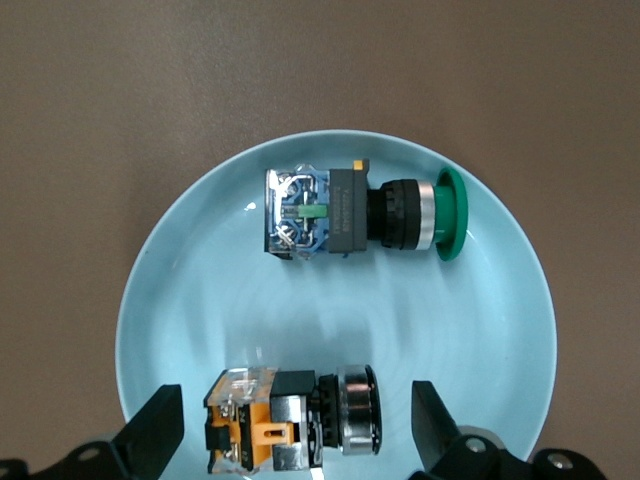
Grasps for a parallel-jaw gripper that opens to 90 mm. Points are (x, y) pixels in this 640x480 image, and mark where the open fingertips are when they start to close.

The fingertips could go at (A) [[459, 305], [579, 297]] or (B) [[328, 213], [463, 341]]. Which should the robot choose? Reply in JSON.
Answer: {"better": "A", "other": "too_narrow"}

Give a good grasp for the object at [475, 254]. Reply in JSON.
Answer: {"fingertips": [[346, 279], [365, 116]]}

